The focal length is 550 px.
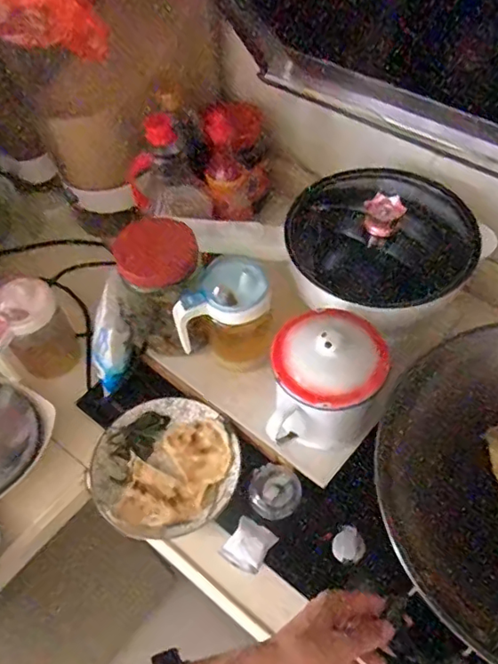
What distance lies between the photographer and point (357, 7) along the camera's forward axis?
719 millimetres

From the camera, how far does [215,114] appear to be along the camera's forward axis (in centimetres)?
78.6

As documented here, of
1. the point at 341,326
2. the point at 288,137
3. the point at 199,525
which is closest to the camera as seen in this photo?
the point at 341,326

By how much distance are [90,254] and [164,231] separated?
0.360 m

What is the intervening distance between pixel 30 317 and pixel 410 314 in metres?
0.461

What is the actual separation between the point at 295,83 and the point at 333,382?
0.433 meters

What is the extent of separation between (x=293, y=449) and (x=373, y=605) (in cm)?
20.3

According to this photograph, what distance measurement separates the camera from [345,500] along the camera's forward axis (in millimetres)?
643

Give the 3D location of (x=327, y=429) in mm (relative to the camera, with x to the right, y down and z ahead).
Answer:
(94, 117, 642)

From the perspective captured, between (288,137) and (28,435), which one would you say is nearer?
(28,435)

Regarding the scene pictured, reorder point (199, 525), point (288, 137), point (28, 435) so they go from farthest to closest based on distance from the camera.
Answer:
point (288, 137)
point (28, 435)
point (199, 525)

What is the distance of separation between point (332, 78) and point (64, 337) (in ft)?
1.663

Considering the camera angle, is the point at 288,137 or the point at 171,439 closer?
the point at 171,439

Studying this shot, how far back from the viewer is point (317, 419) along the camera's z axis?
2.111 ft

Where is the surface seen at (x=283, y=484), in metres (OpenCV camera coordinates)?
(0.041, 0.184, 0.645)

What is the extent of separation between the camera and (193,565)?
616 millimetres

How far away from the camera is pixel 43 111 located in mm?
767

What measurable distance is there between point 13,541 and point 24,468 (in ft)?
0.283

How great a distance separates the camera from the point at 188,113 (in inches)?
29.86

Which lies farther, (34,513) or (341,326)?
(34,513)

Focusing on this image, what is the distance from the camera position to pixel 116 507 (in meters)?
0.638

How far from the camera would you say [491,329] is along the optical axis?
2.042ft

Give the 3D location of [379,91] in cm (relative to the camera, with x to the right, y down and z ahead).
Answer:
(17.6, -32.0, 76.4)
